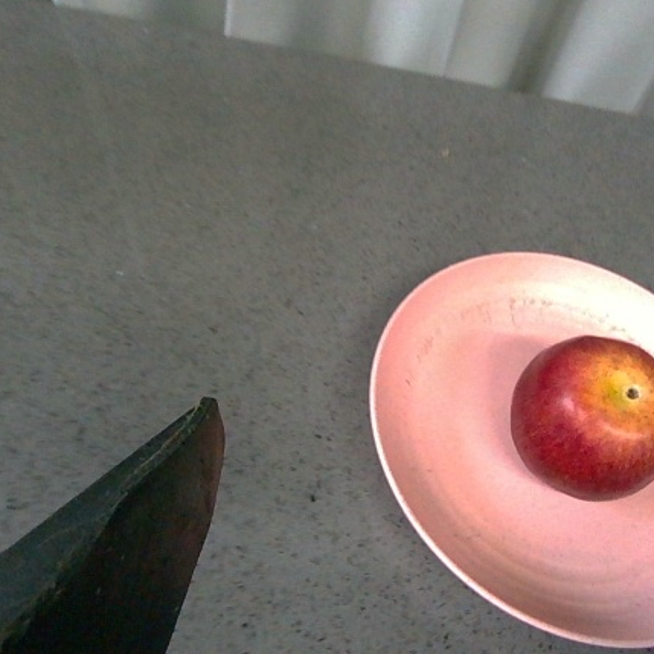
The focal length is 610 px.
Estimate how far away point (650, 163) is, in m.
0.561
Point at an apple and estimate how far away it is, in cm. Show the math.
Position in the image: (595, 401)
Edges: (596, 336), (596, 499)
Size in pixels = 499 - 336 = 163 px
Physical size ≈ 7.7 cm
Depth = focal length * physical size / size in pixels = 610 * 7.7 / 163 = 28.8 cm
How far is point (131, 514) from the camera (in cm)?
7.4
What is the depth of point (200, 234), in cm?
39.2
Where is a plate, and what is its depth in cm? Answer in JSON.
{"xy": [645, 569], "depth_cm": 29.7}
